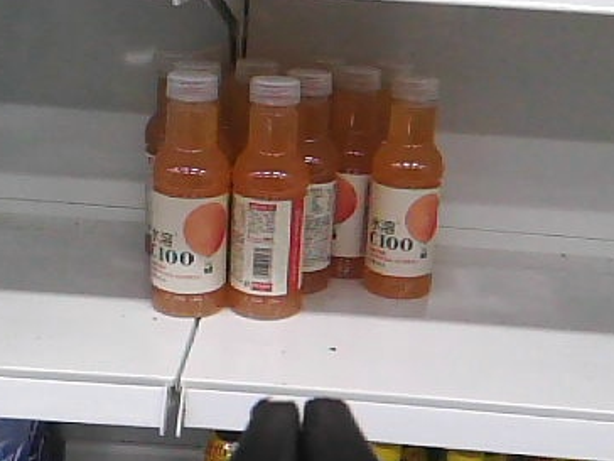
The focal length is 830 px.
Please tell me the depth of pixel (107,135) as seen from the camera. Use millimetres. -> 877
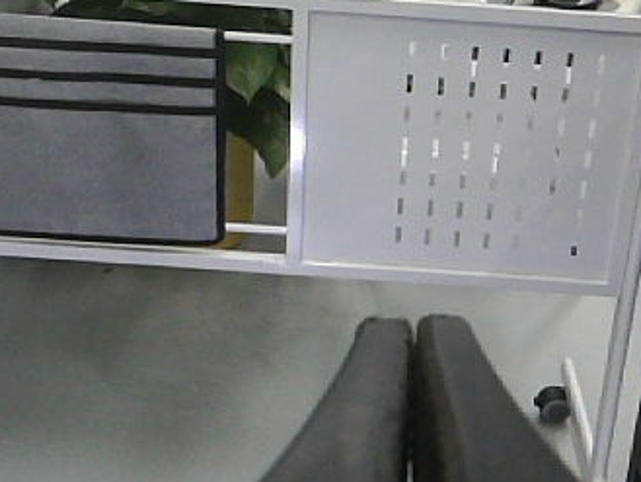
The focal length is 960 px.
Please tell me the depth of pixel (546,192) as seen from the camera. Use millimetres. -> 1212
